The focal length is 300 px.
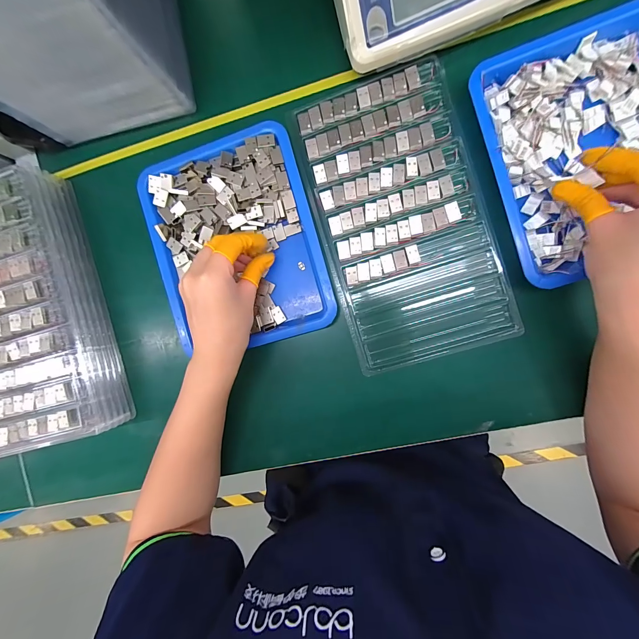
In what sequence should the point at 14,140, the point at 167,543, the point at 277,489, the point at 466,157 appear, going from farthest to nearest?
the point at 277,489, the point at 14,140, the point at 466,157, the point at 167,543

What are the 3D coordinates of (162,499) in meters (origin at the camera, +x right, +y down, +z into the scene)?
(-0.153, 0.176, 0.292)

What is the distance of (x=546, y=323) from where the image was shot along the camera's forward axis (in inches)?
11.81

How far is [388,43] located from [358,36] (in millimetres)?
28

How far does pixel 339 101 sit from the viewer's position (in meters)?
0.308

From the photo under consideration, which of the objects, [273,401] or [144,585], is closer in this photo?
[144,585]

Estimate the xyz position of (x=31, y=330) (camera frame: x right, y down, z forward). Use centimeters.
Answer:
(-30.8, 1.1, 32.0)

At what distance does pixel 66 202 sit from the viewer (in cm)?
34.8

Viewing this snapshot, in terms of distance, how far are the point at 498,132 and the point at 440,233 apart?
98 millimetres

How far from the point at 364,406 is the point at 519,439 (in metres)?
0.988

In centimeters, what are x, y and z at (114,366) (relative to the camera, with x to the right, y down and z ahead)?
(-24.1, 5.5, 35.2)

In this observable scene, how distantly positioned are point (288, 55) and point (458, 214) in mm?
332

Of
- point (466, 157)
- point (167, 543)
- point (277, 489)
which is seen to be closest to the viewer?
point (167, 543)

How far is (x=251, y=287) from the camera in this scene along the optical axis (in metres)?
0.287

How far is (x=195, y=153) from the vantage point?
1.062ft

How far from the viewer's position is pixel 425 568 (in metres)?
0.199

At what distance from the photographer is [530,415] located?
30.6 centimetres

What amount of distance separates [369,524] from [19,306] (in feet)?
1.353

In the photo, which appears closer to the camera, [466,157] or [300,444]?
[466,157]

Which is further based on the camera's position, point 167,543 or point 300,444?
point 300,444

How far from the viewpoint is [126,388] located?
35.9 cm

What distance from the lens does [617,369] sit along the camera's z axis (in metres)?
0.247

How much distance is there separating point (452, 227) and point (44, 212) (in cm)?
42.7
